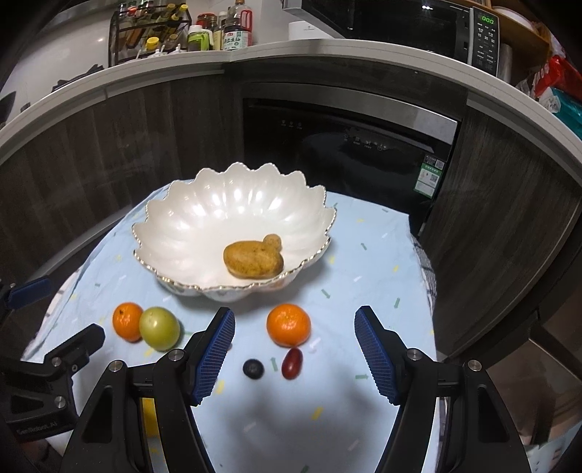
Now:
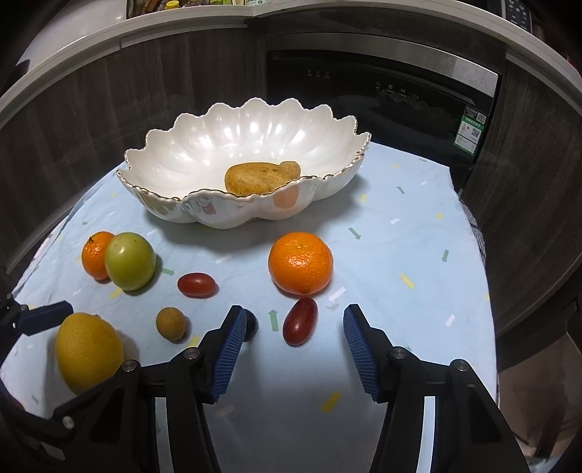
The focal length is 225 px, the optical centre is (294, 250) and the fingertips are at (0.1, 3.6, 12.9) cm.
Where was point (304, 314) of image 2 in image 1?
[294, 359]
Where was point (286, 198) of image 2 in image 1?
[277, 284]
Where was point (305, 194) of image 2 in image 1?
[289, 280]
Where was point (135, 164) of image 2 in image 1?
[143, 239]
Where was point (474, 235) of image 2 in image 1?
[424, 280]
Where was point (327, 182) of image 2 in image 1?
[305, 265]
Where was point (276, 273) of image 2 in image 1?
[273, 334]
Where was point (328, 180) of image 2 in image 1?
[304, 265]
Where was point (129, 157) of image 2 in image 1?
[137, 232]
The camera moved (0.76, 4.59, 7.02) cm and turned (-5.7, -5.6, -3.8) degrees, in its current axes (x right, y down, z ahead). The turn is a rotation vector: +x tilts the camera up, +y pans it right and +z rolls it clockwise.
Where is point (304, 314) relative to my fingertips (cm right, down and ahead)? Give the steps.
Same point in image 1: (294, 359)
Lens distortion: too large to triangulate
Depth ≈ 13.4 cm
Right of the camera = (x − centre x) × depth ÷ focal length = (304 − 294) × 13.4 ÷ 225 = 0.6 cm
Down from the camera = (y − centre y) × depth ÷ focal length = (314 − 250) × 13.4 ÷ 225 = 3.8 cm
From the fingertips = (right, down, depth) − fingertips = (0.6, 3.8, 13.4) − (0.1, 3.6, 12.9) = (0.5, 0.2, 0.5) cm
Is that point where the fingertips would close? yes
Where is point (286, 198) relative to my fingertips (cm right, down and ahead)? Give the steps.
Same point in image 1: (277, 284)
Lens distortion: small
With the camera's turn undone = (277, 284) rotated by (5.7, 5.6, 3.8) degrees = (298, 261)
Parallax in y = 261 − 198 = 63 px
Pixels from centre = 261 − 250 = 11 px
Depth = (focal length × move down − pixels from centre × move ahead) ÷ parallax = (225 × 4.59 − 11 × 7.02) ÷ 63 = (1032.75 − 77.22) ÷ 63 = 955.53 ÷ 63 = 15.2 cm
Right of the camera = (x − centre x) × depth ÷ focal length = (286 − 294) × 15.2 ÷ 225 = -0.5 cm
Down from the camera = (y − centre y) × depth ÷ focal length = (198 − 250) × 15.2 ÷ 225 = -3.5 cm
From the fingertips = (right, down, depth) − fingertips = (-0.5, -3.5, 15.2) − (0.1, 3.6, 12.9) = (-0.6, -7.1, 2.3) cm
Is that point where the fingertips would close? no
